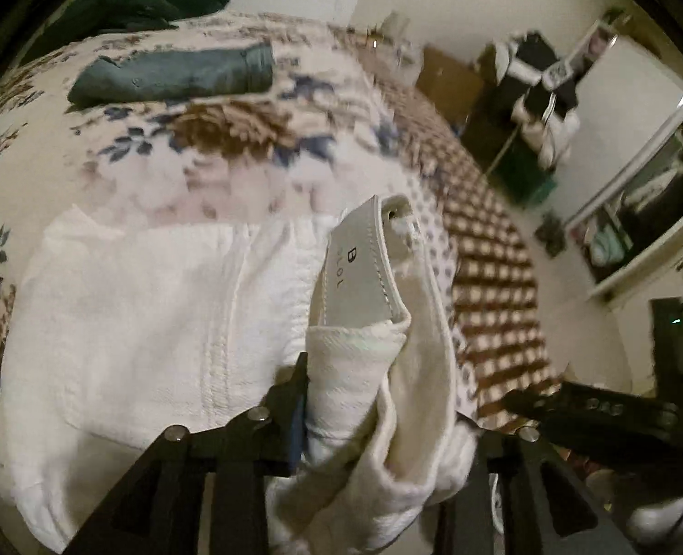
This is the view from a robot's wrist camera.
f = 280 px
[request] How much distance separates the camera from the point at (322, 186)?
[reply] 0.283 m.
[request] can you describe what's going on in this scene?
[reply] a black gripper is holding part of a white garment over a bed in a bedroom. more clothing lies further back on the bed. off to the right there's a cluttered floor area, a pile of stuff and some open shelving with things inside.
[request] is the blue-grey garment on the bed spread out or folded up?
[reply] it's folded up into a compact bundle.
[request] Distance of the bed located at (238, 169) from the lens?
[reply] The depth is 0.256 m.
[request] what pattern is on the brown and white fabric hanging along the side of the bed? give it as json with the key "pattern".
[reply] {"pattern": "checkered"}
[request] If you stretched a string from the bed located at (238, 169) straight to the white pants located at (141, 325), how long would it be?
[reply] They're about 0.181 m apart.
